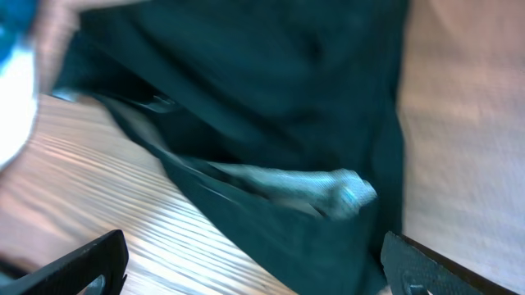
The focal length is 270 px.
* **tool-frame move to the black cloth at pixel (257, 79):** left: 0.3 cm; up: 2.4 cm; forward: 18.7 cm
